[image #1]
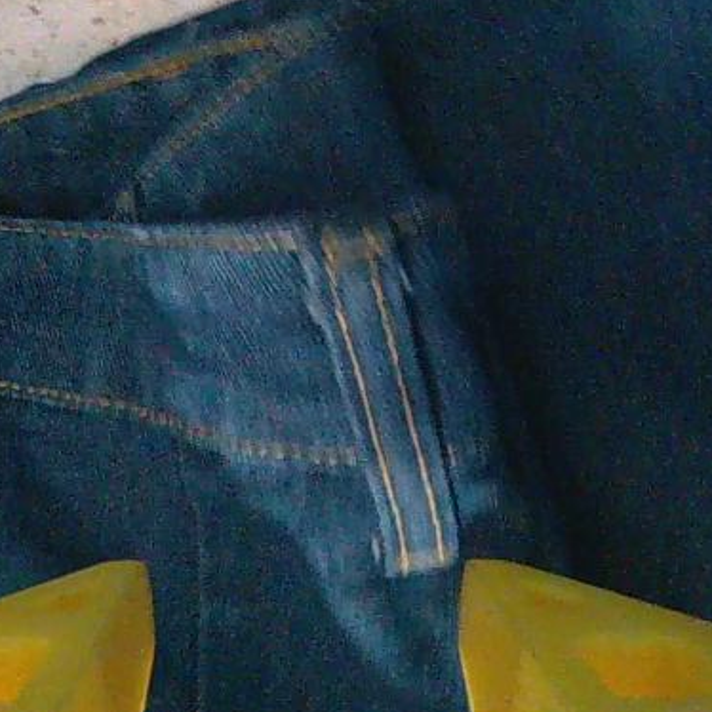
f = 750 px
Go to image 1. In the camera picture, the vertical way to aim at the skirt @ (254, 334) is up.
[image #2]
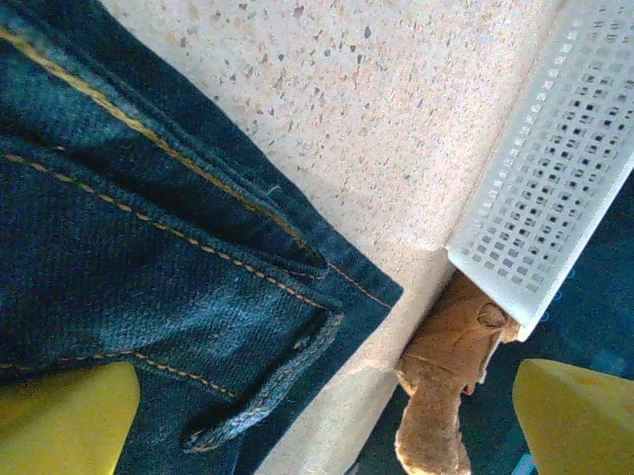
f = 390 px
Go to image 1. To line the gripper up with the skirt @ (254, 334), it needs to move 0.8 centimetres left.
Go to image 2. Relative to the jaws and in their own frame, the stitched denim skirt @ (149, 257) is 3.8 centimetres left, 3.0 centimetres up and 0.5 centimetres forward.
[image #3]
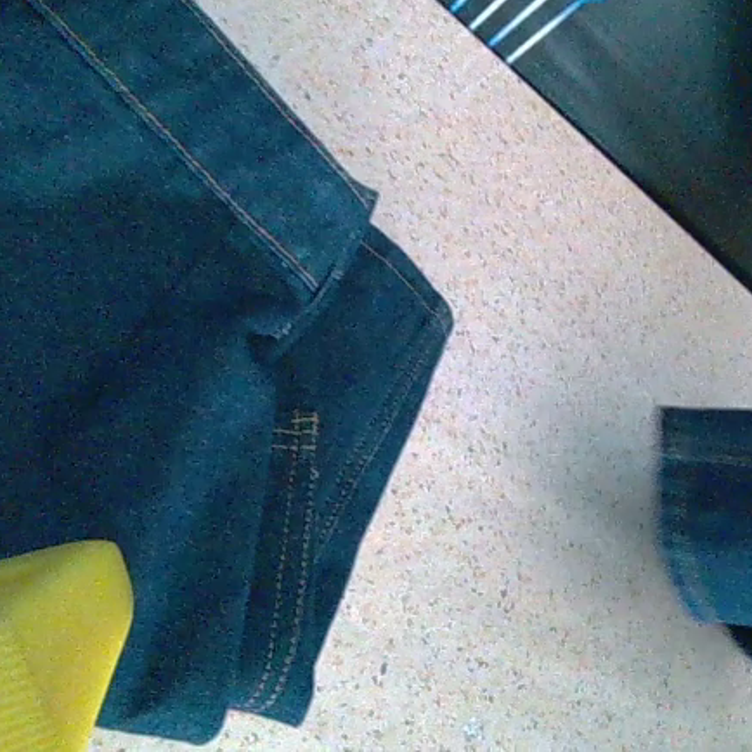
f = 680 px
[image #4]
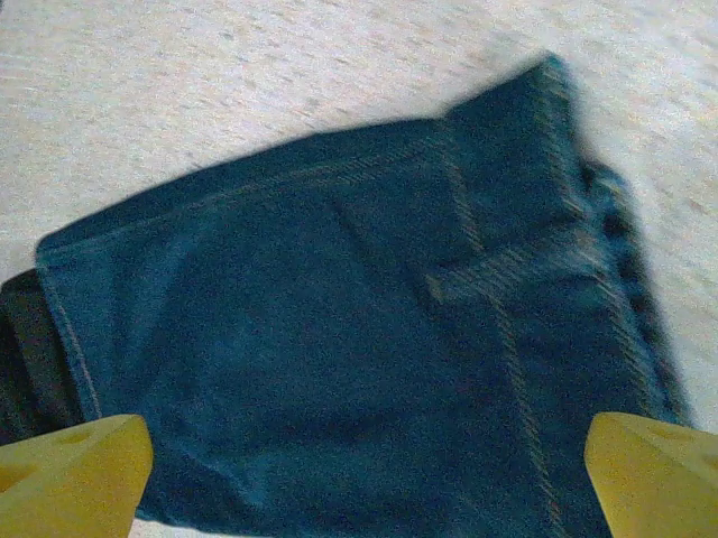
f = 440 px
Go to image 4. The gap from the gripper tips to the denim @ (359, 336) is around 12.2 centimetres.
